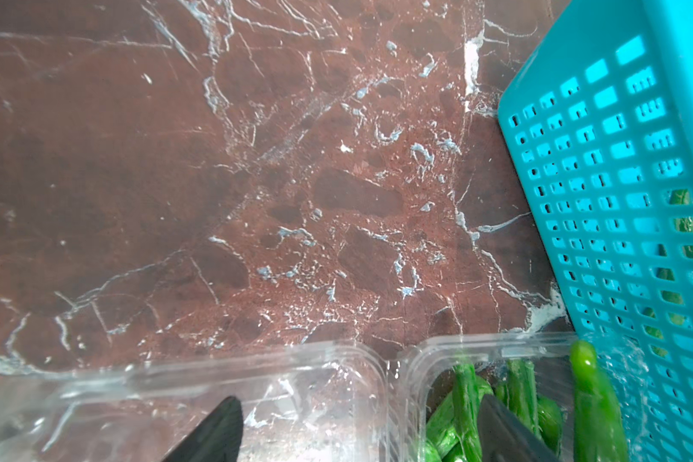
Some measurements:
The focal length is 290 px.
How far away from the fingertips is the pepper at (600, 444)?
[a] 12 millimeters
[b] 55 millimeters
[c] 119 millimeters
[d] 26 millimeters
c
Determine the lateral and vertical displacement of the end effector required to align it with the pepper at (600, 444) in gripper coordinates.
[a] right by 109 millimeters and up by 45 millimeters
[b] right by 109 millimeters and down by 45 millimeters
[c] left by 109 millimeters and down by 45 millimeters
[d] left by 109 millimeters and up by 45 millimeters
b
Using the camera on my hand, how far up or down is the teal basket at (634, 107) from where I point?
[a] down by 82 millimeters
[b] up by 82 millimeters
b
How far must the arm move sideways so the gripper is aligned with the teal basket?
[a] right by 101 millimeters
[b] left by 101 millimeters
a
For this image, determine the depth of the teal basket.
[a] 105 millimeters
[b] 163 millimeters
a
